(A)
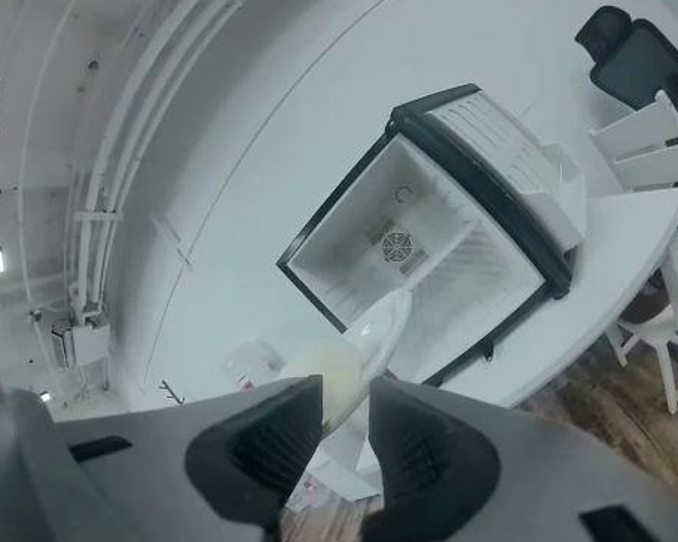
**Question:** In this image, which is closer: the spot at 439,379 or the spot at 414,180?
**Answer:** the spot at 439,379

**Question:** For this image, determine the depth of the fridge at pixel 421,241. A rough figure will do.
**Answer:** 61 cm

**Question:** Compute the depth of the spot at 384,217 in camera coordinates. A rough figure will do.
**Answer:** 63 cm

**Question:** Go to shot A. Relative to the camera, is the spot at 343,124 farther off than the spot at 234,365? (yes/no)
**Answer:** no

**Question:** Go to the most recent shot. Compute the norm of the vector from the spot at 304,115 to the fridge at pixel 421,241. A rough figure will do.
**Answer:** 105 cm

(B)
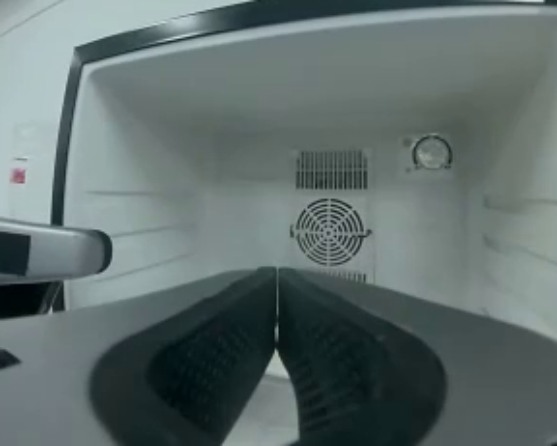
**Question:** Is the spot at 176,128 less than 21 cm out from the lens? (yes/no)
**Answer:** no

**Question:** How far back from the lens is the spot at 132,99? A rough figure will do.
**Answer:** 25 cm

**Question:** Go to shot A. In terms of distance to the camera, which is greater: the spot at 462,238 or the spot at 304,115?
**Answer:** the spot at 304,115

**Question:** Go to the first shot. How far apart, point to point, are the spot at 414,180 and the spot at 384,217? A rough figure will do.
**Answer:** 13 cm

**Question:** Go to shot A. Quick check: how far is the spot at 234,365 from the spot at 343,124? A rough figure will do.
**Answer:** 154 cm

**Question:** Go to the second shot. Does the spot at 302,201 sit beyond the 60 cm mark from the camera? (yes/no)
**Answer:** no

